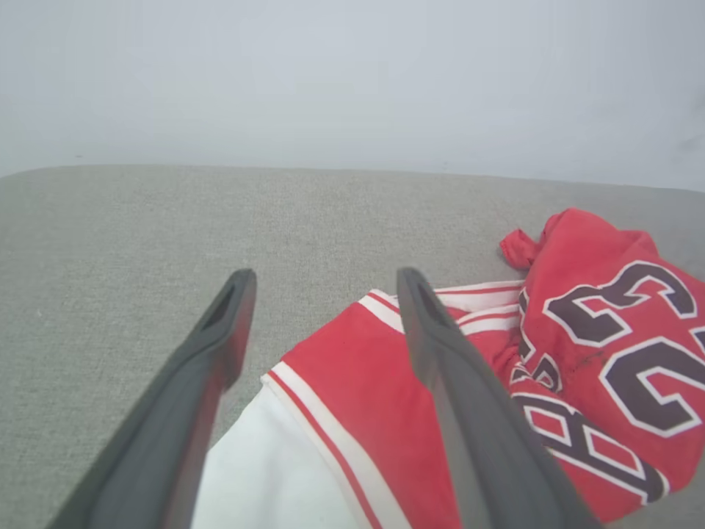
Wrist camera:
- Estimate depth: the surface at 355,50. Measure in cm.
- Roughly 51.7 cm.
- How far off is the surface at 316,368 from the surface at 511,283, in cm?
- Roughly 17.9 cm.
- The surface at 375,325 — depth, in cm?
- Roughly 24.7 cm.
